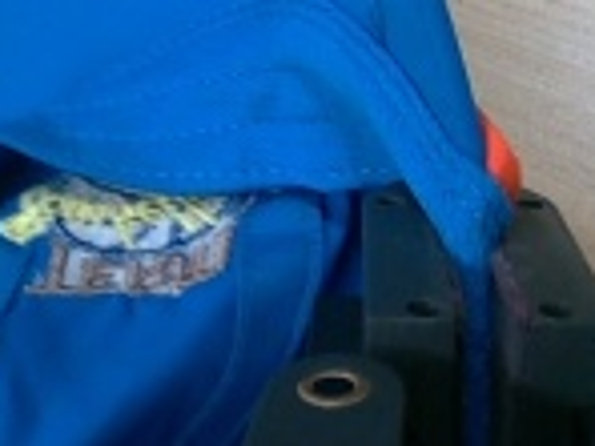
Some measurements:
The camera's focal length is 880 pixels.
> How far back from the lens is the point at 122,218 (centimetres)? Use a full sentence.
The point at 122,218 has a depth from the camera of 14.6 cm.
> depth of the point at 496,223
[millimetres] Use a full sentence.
Relative to the camera, the point at 496,223 sits at a depth of 102 mm.
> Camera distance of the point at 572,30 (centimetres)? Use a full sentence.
From the viewpoint of this photo, the point at 572,30 is 19.5 cm away.
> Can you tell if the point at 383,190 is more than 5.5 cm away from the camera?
yes
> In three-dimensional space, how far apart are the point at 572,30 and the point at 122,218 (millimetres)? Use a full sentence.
The segment joining the point at 572,30 and the point at 122,218 has a length of 112 mm.
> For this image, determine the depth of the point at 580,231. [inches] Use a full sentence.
The camera is separated from the point at 580,231 by 7.0 in.
